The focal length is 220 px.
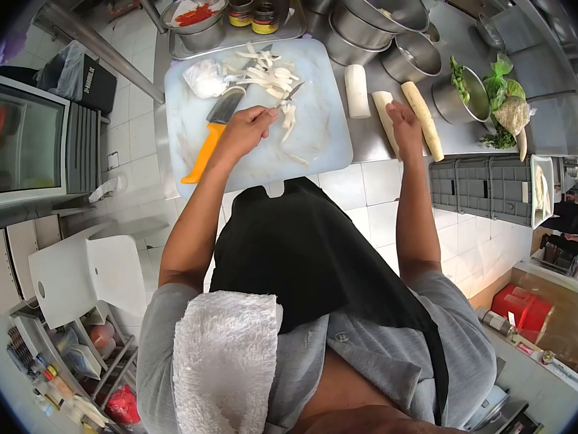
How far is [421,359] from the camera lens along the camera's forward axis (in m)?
0.146

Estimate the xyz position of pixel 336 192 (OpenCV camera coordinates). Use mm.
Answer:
(301, -155, 1381)

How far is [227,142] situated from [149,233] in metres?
1.215

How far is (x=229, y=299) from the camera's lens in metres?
0.165

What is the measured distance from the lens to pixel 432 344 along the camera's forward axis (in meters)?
0.158

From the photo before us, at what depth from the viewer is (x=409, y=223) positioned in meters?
0.359

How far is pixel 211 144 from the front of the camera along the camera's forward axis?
15.94 inches

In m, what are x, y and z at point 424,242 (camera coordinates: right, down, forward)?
(0.242, 0.045, 0.345)

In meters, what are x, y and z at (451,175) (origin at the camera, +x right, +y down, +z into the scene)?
(1.057, -0.271, 1.152)

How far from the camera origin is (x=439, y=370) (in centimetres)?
13.4

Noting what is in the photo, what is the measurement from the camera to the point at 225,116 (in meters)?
0.414

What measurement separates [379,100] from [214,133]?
0.385 m

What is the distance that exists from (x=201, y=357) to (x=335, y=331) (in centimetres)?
11.6

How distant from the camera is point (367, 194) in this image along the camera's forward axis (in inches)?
52.73

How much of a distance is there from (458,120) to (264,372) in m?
0.787

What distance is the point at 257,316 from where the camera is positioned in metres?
0.159
